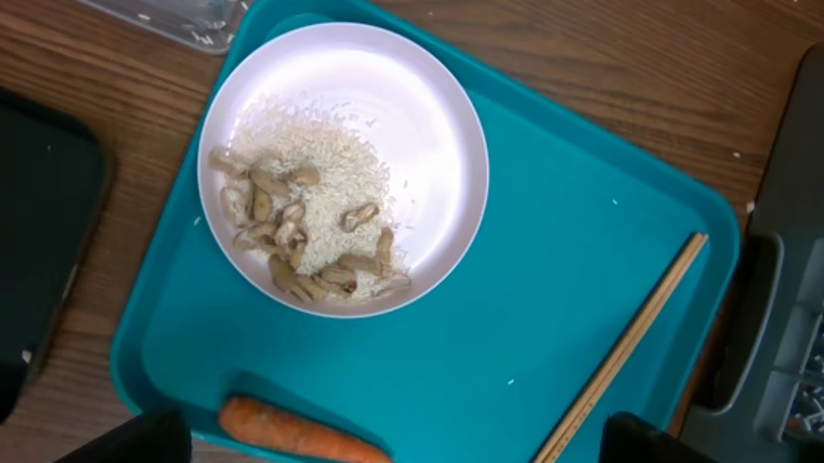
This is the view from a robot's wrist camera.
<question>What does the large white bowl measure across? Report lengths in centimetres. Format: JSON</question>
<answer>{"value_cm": 18.6}</answer>
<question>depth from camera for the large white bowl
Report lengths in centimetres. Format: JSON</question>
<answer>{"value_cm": 31.0}</answer>
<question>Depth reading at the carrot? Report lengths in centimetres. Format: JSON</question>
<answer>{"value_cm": 30.5}</answer>
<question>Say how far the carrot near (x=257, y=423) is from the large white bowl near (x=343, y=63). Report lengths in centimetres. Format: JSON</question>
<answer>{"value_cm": 23.7}</answer>
